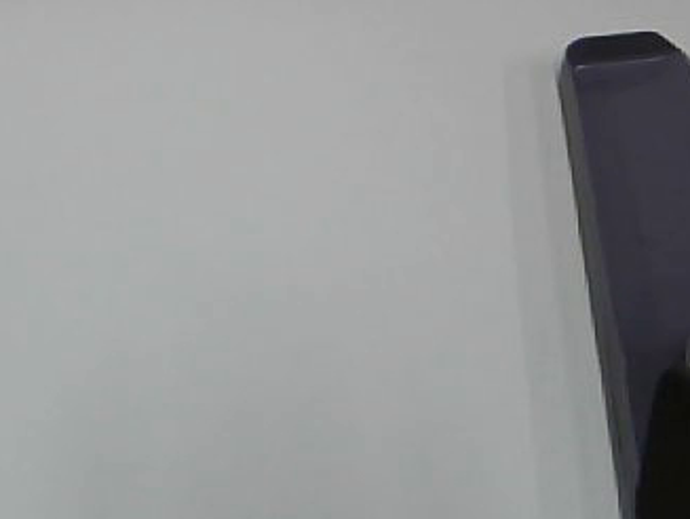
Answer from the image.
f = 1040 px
Where along the depth axis is the dustpan near (674,220), counting from the camera? 19 inches.
Could you estimate how far the surface at (414,235) is from the camera? 19 inches.
How far are the dustpan near (674,220) and the surface at (372,458) from each other? 7 inches.
How far away from the viewer does the surface at (309,150) sit? 20 inches.
Does the surface at (435,104) appear closer to the camera than the surface at (372,458) in this picture? Return a boolean. False
Q: distance between the surface at (414,235) and the surface at (435,104)? 3 inches.
Check whether the distance from the camera to the surface at (608,505) exceeds 7.7 inches. Return a boolean. True
What is the distance between the camera and the surface at (254,368)? 17 inches.
